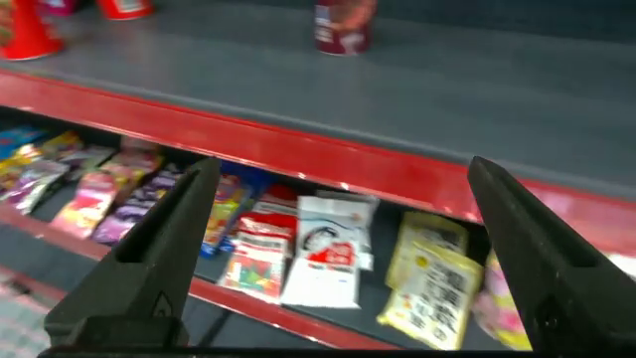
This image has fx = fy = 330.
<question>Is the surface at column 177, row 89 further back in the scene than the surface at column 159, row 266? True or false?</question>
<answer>True.</answer>
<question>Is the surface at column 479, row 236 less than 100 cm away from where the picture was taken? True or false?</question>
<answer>True.</answer>
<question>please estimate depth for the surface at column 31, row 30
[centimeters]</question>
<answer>I'd estimate 36.7 cm.</answer>
